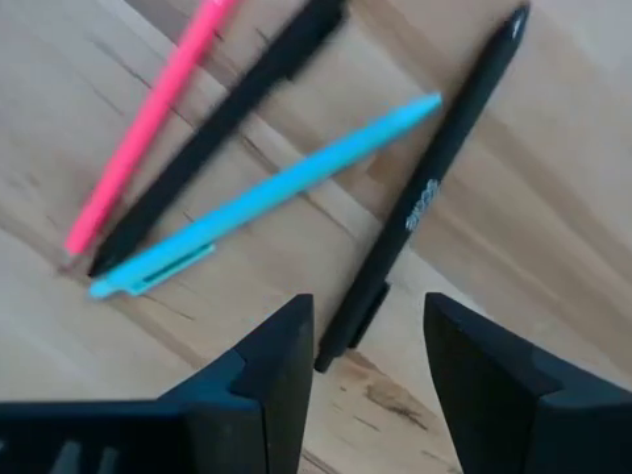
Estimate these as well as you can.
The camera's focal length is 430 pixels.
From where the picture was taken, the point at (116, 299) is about 173 mm away.
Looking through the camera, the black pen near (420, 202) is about 151 mm away.
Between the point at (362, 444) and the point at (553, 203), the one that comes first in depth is the point at (553, 203).
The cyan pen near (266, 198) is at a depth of 158 mm.
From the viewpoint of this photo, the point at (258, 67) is 148 mm away.
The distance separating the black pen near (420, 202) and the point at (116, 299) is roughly 124 mm.
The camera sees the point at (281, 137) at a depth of 156 mm.
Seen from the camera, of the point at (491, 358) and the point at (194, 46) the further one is the point at (194, 46).
